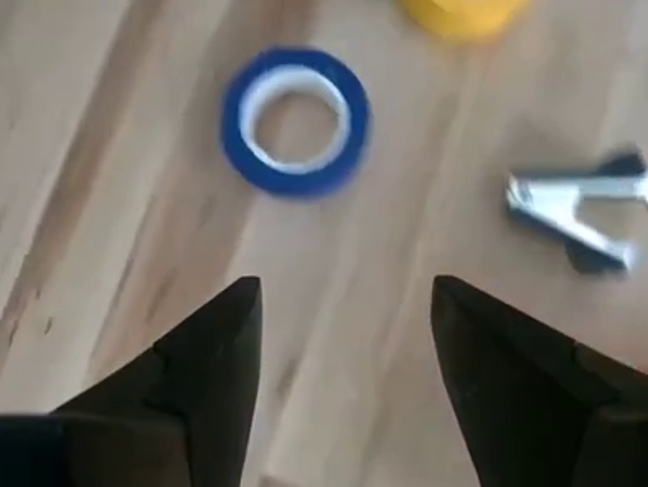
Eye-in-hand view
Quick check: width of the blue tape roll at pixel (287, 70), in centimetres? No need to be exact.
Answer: 6
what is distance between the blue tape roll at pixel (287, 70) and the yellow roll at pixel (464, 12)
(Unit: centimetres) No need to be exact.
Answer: 8
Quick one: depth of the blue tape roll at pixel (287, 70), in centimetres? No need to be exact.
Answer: 22
